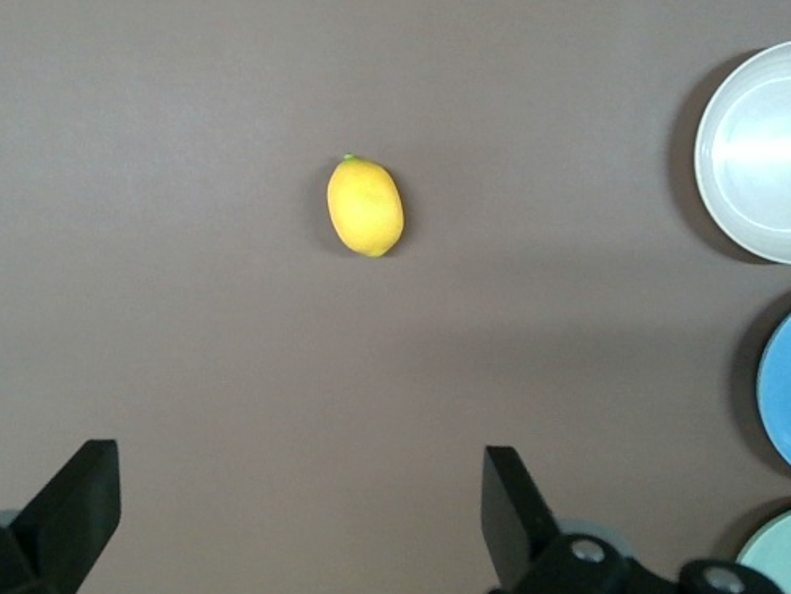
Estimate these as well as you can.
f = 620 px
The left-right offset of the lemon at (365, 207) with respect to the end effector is 0.03 meters right.
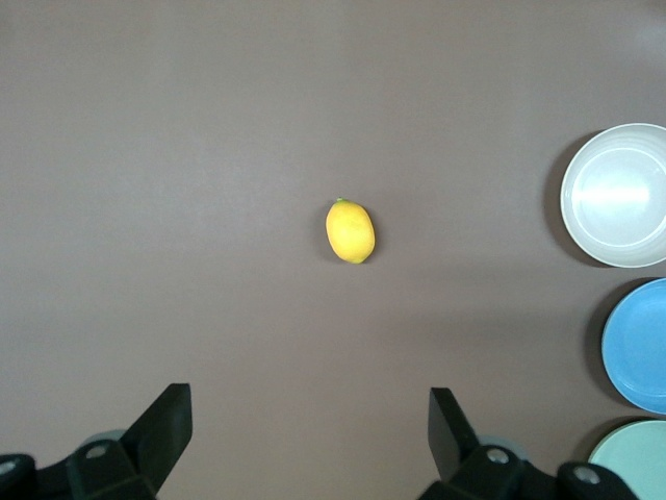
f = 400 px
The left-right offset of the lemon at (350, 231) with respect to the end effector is 0.03 meters right.
